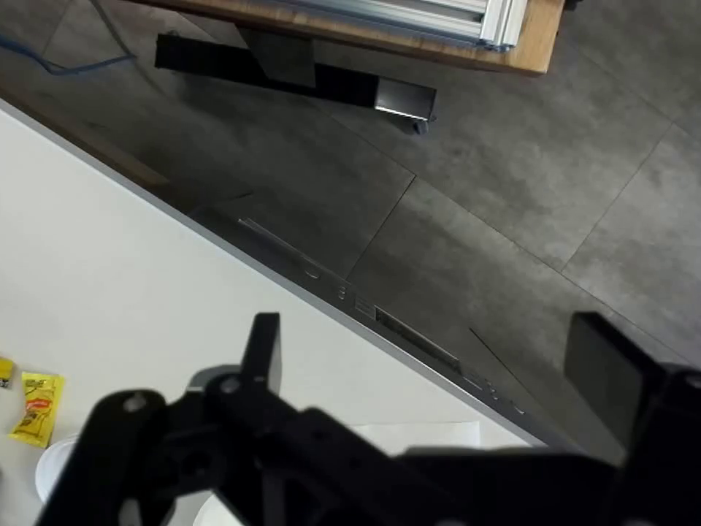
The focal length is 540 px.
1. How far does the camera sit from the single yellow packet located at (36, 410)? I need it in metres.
0.516 m from the camera.
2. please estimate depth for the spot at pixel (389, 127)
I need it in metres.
Its depth is about 1.340 m.
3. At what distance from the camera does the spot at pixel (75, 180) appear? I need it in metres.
Roughly 0.487 m from the viewpoint.
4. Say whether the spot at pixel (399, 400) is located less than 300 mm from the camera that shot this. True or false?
false
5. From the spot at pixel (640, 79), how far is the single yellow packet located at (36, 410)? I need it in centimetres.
I get 146.5 cm.
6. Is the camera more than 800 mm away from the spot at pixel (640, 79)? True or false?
true
